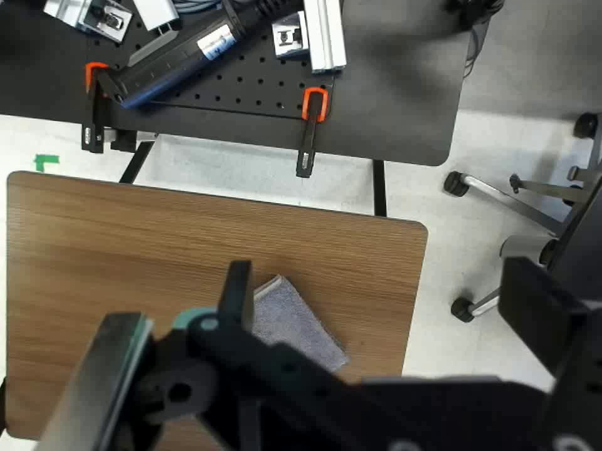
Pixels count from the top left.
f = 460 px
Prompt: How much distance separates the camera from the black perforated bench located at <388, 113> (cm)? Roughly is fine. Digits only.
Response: 62

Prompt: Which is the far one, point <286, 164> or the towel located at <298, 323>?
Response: point <286, 164>

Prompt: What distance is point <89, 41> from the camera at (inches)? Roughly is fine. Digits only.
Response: 24

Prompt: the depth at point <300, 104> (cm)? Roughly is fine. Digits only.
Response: 61

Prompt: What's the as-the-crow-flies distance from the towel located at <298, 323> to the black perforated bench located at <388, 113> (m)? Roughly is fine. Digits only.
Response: 0.32

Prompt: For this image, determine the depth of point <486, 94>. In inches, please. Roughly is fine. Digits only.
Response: 49

